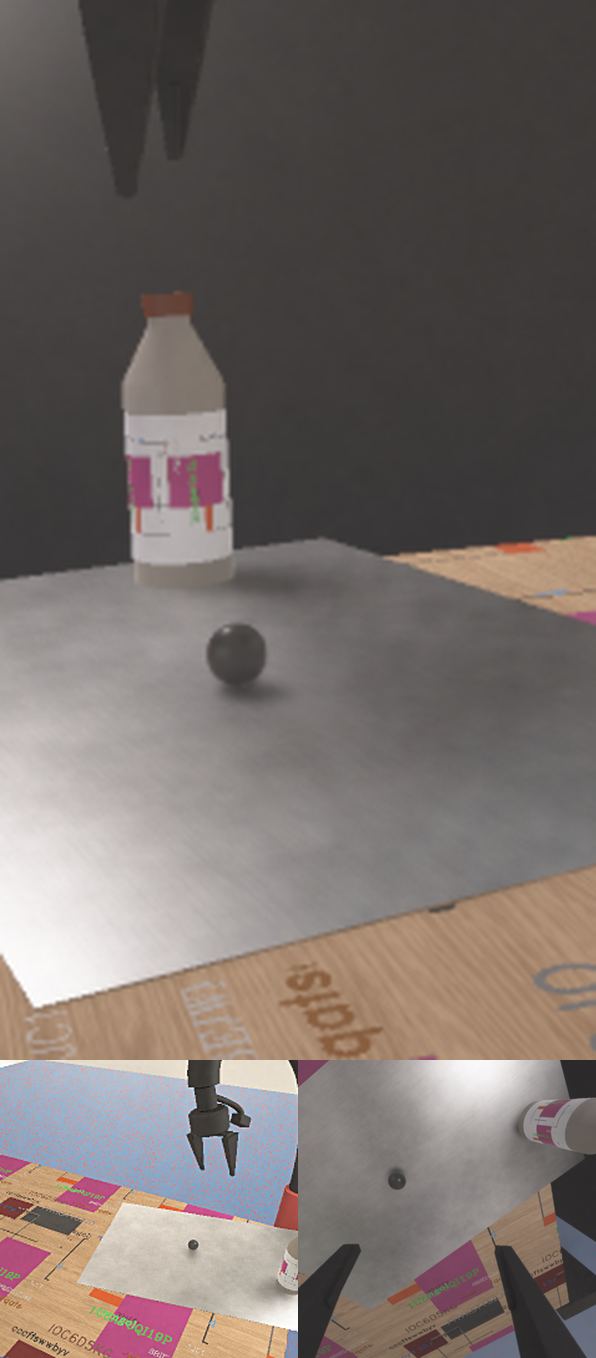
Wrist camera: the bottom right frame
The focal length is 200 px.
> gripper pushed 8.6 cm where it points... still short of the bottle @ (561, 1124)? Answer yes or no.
Yes
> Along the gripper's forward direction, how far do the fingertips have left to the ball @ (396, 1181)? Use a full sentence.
Measured along the approach axis, the fingertips are short of the ball @ (396, 1181) by 18.7 cm.
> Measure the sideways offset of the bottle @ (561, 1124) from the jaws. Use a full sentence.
To line the gripper up with the bottle @ (561, 1124), it needs to move 15.2 cm right.
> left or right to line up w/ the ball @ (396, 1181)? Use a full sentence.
Compared with the jaws, the ball @ (396, 1181) is off to the left.
